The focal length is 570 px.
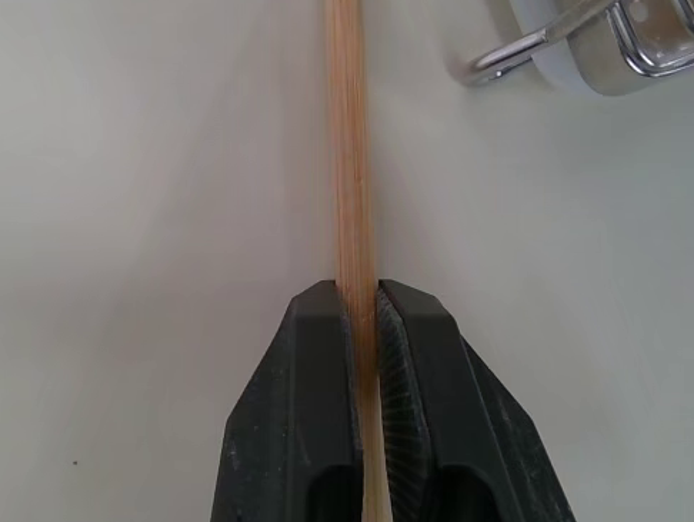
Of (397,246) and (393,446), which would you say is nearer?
(393,446)

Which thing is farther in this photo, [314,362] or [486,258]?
[486,258]

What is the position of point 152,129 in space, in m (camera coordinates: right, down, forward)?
(-0.035, -0.024, 0.098)

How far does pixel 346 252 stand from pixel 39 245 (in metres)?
0.05

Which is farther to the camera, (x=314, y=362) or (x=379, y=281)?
(x=379, y=281)

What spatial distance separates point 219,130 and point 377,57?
3.3cm

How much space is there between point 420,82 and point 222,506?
8.3 centimetres

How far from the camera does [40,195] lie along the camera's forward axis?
94 mm

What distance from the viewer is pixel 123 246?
9.7cm

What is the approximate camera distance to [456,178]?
0.358ft

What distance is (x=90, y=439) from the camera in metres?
0.09

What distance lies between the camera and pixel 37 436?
0.302 ft

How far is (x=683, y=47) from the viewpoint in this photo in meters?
0.10

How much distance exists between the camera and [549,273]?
113mm

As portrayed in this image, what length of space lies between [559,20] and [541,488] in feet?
0.27

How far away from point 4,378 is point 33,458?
14 mm

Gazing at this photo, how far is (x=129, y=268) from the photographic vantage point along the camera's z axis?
0.317ft

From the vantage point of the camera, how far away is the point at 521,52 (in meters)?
0.11

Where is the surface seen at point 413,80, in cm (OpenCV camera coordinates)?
(1.3, -3.4, 10.8)

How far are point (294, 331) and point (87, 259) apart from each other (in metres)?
0.04

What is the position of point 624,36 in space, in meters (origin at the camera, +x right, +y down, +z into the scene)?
(0.050, -0.041, 0.105)
